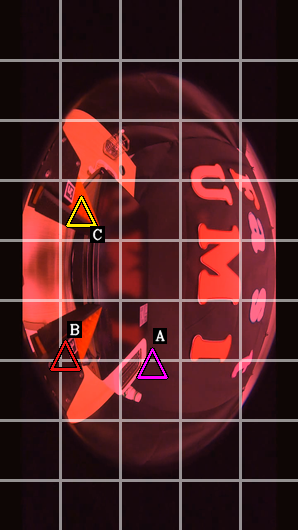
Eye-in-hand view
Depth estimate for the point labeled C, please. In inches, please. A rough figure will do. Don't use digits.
four inches
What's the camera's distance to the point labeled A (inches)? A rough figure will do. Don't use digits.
twenty-seven inches
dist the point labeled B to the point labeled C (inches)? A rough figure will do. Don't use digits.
five inches
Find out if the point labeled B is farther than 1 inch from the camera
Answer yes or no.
yes
